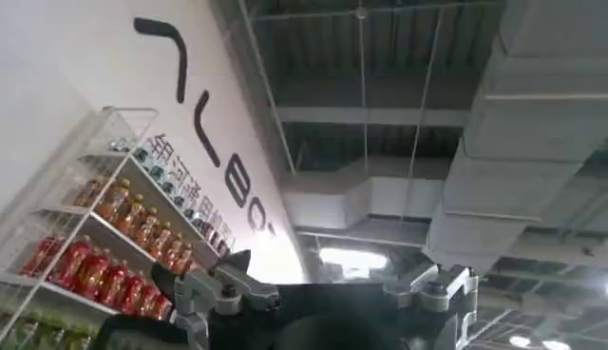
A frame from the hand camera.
distance from camera to the spot at column 605, row 173? Answer in metres. Tell me briefly. Measured from the camera, the spot at column 605, row 173 is 0.94 m away.
